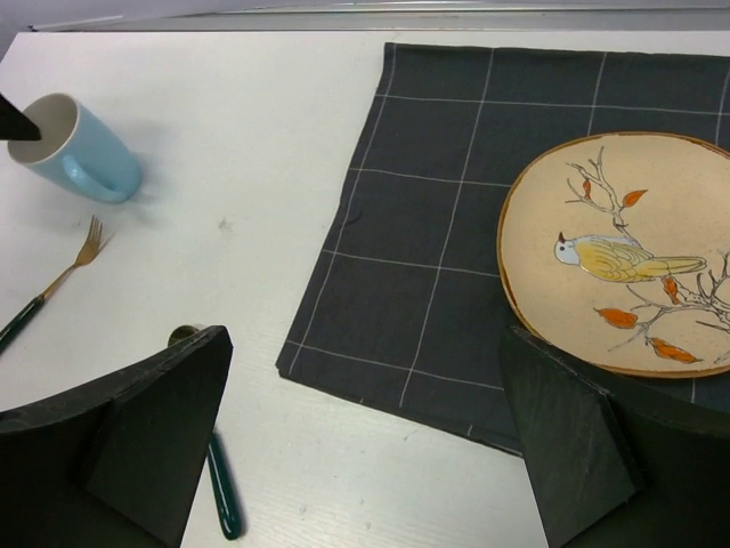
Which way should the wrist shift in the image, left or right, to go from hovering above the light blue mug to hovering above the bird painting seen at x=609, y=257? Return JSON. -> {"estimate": "right"}
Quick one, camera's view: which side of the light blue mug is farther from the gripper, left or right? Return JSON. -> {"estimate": "left"}
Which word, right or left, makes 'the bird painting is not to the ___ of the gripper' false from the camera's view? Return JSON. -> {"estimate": "right"}
